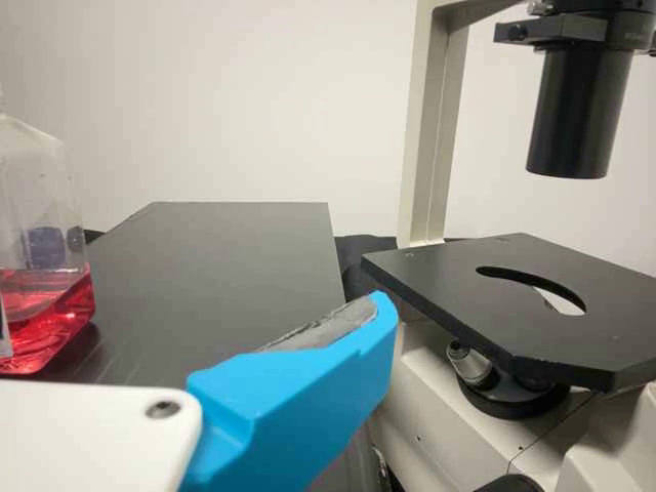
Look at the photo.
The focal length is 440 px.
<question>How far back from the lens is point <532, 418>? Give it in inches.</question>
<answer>Somewhere near 11.7 inches.</answer>
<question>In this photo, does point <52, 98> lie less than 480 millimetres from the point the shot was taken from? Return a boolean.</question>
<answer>false</answer>
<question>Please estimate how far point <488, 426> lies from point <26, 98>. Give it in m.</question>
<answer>About 1.164 metres apart.</answer>
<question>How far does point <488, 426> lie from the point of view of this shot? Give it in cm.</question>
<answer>Looks like 30.2 centimetres.</answer>
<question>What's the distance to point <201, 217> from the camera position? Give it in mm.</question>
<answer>That's 560 millimetres.</answer>
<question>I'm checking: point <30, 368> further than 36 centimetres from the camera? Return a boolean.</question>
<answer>false</answer>
